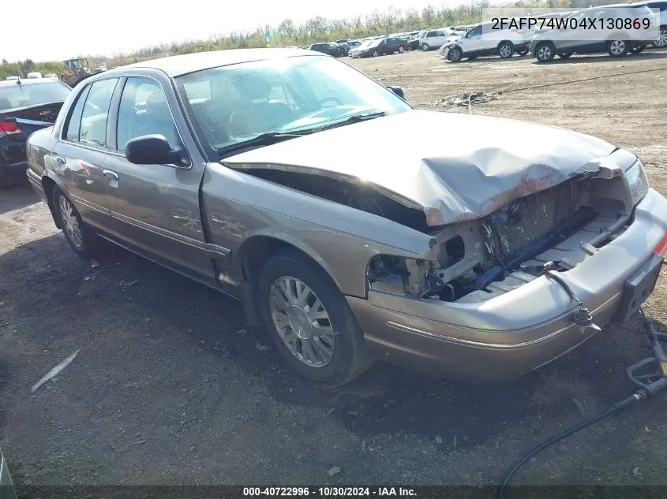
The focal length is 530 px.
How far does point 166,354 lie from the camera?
3.57 metres

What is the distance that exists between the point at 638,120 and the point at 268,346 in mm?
7494

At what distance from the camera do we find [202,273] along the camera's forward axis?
3588mm

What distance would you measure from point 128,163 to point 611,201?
3.19 metres

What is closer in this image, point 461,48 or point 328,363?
point 328,363

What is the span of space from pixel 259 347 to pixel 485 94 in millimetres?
10789

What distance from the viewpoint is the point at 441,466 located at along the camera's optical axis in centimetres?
239

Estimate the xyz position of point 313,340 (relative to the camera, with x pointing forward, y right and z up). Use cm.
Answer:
(293, -11, -50)

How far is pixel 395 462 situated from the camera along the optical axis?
2.44m

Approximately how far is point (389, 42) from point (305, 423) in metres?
40.9

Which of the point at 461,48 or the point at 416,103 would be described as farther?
the point at 461,48

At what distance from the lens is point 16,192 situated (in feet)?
28.3

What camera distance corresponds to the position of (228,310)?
406 centimetres

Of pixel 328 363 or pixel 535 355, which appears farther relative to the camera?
pixel 328 363

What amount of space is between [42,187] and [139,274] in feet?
5.03

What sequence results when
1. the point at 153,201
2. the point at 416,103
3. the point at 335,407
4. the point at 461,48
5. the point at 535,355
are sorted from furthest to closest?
the point at 461,48
the point at 416,103
the point at 153,201
the point at 335,407
the point at 535,355

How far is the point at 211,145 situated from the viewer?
3289 mm

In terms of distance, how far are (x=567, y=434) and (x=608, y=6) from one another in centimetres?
1743

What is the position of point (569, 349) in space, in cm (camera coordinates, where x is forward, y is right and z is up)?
(243, 107, -46)

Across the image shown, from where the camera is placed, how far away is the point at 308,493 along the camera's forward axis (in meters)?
2.35

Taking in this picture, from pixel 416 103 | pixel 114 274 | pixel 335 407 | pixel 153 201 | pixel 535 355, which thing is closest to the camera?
pixel 535 355

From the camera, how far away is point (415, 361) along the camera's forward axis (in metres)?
2.47

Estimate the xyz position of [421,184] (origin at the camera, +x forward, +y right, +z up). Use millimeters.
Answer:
(2434, 399, 295)
